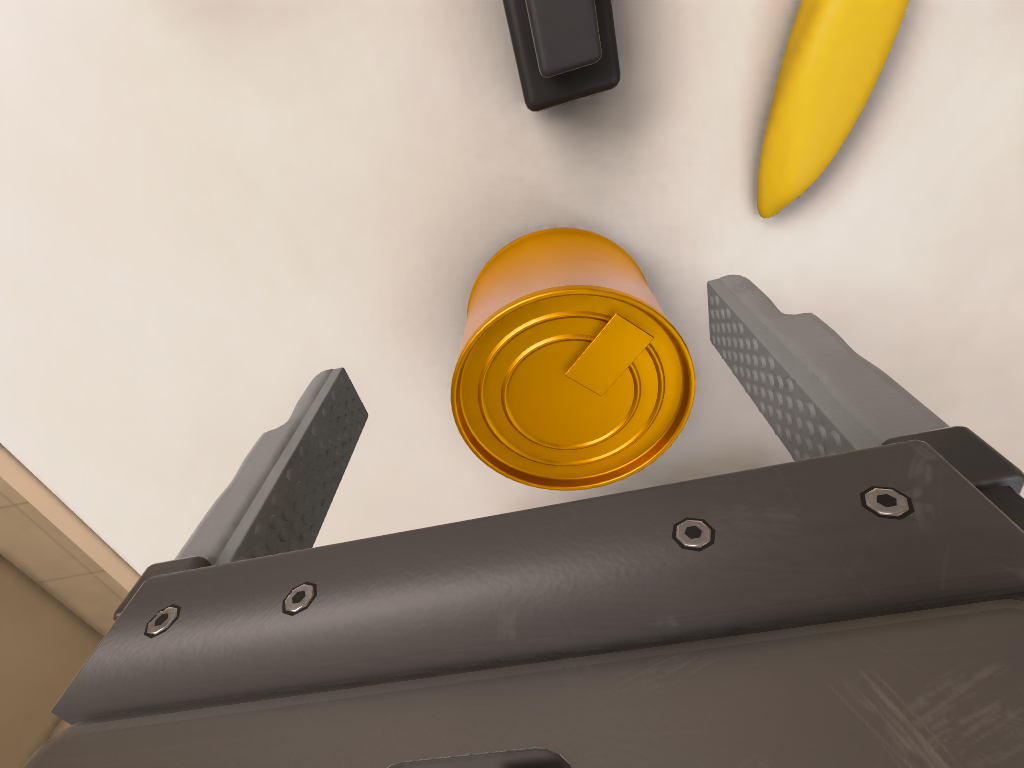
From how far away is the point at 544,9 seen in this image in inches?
4.67

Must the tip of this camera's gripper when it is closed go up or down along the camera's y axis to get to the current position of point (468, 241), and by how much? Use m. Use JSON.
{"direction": "up", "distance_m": 0.044}

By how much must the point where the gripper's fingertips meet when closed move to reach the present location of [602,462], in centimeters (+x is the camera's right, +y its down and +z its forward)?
(2.7, 3.6, 1.5)

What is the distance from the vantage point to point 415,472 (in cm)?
24.6

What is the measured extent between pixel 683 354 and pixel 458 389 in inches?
2.62

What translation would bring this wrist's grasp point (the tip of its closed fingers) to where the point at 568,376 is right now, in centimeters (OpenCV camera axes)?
(1.3, 0.7, -0.6)

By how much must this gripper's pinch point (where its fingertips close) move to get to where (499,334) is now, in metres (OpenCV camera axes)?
(-0.007, -0.005, -0.011)

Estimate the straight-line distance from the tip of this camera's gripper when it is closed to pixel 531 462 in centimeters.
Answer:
3.9

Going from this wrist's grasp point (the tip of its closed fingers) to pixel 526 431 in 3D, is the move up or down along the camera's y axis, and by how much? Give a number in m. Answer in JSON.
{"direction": "down", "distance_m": 0.025}

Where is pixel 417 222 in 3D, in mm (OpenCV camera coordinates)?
(-34, -59, 180)

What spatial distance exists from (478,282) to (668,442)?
89 millimetres

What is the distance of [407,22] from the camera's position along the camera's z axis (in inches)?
5.82

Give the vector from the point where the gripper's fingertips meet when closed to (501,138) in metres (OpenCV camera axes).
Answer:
(-0.007, -0.072, 0.012)

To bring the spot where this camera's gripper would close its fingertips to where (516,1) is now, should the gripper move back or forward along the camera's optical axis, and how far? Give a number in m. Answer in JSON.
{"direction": "back", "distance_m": 0.028}

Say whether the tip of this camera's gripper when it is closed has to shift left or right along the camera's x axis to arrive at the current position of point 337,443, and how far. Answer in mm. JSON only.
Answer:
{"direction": "left", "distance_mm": 53}

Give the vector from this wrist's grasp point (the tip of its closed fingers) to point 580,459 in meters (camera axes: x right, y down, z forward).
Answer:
(0.020, 0.035, 0.014)

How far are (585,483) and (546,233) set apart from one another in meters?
0.09

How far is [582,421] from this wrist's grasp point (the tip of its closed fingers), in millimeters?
29

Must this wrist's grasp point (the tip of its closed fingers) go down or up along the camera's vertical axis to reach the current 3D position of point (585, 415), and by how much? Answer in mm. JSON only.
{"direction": "down", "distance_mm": 19}

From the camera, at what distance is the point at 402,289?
0.19 m
